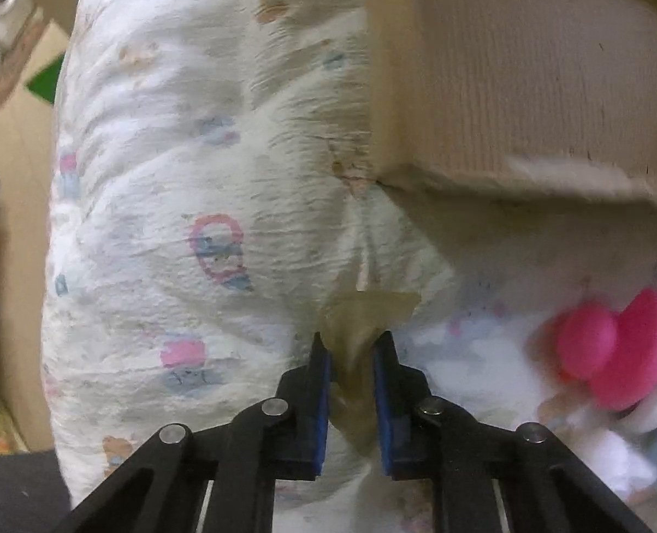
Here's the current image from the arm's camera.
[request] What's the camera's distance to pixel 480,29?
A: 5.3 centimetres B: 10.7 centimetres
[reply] B
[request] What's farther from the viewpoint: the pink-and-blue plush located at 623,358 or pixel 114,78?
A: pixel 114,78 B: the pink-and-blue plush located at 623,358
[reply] A
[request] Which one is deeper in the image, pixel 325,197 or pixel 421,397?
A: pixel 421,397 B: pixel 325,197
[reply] B
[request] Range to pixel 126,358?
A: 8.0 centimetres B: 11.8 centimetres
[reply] B
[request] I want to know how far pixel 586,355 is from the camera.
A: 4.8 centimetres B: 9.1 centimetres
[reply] B
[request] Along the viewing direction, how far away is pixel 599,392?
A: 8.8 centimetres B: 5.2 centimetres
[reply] A
